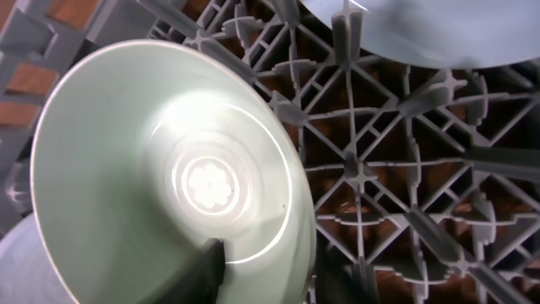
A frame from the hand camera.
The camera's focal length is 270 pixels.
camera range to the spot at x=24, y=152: 23.1cm
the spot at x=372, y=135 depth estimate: 18.9cm
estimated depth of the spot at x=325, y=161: 19.7cm
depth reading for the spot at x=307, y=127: 20.1cm
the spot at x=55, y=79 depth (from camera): 20.6cm
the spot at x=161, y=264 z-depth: 15.0cm
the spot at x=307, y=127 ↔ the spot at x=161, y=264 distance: 12.9cm
